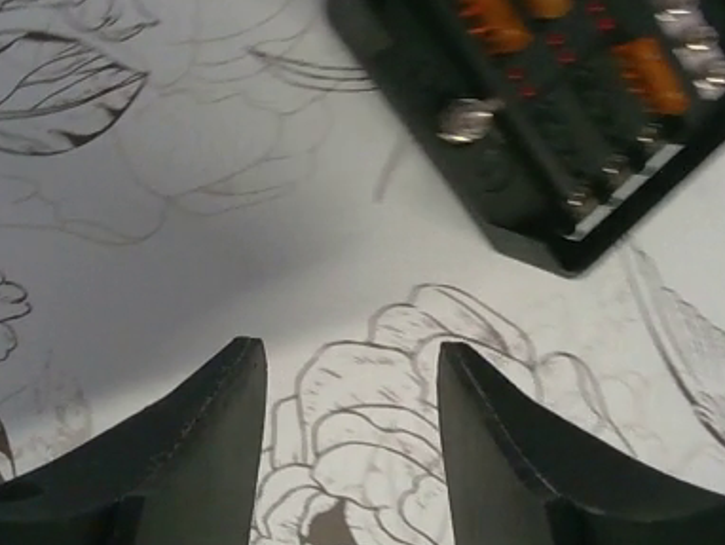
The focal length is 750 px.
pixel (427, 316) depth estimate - 20 cm.
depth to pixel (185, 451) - 9 cm.
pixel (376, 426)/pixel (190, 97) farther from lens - Pixel (376, 426).
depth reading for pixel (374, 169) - 19 cm.
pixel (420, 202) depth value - 19 cm.
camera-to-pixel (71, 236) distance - 17 cm.
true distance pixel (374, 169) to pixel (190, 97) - 5 cm.
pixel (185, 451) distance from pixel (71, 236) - 10 cm.
